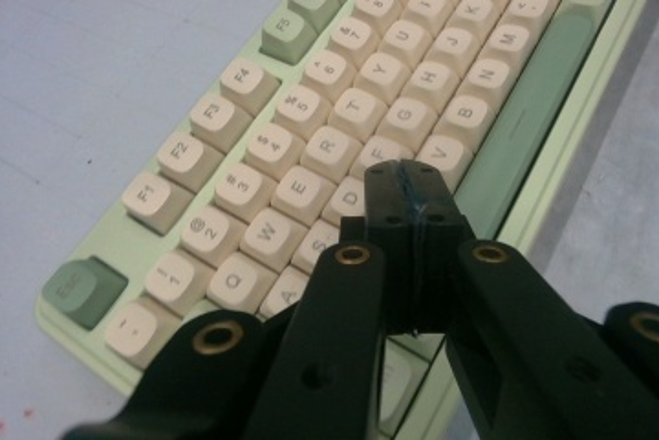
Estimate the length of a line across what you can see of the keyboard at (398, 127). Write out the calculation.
Actual span: about 21.7 cm
Edges: (83, 240), (623, 48)
Span in pixels = sqrt((623 - 83)^2 + (240 - 48)^2) = 573 px
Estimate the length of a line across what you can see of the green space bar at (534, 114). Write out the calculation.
Actual span: about 1.8 cm
Edges: (507, 100), (552, 124)
Span in pixels = sqrt((552 - 507)^2 + (124 - 100)^2) = 51 px
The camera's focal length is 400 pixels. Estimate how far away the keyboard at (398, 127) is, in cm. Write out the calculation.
Distance = focal length * actual span / span in pixels = 400 * 21.7 / 573 = 15.1 cm
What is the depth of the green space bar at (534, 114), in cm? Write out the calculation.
Distance = focal length * actual span / span in pixels = 400 * 1.8 / 51 = 14.1 cm
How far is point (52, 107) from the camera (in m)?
0.223
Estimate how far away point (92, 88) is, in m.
0.223
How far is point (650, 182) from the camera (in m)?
0.150
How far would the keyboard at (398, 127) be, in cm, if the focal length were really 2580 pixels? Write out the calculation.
Distance = focal length * actual span / span in pixels = 2580 * 21.7 / 573 = 97.7 cm
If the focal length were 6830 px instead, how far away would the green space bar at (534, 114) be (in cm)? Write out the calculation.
Distance = focal length * actual span / span in pixels = 6830 * 1.8 / 51 = 241.1 cm
